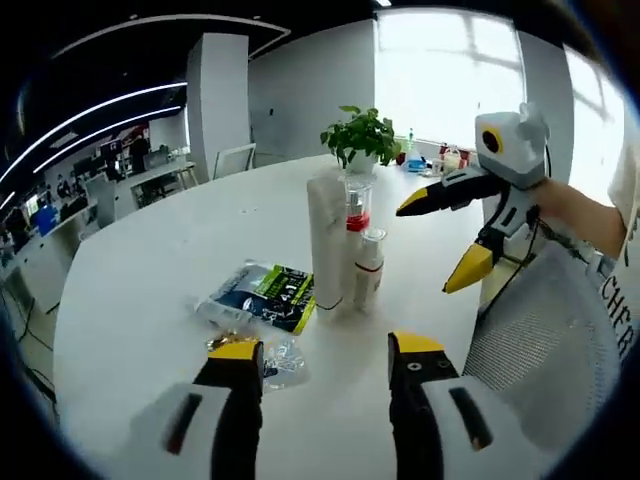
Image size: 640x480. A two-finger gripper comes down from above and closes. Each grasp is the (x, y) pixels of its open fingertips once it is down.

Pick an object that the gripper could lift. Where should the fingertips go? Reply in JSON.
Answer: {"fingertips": [[226, 345], [241, 307]]}

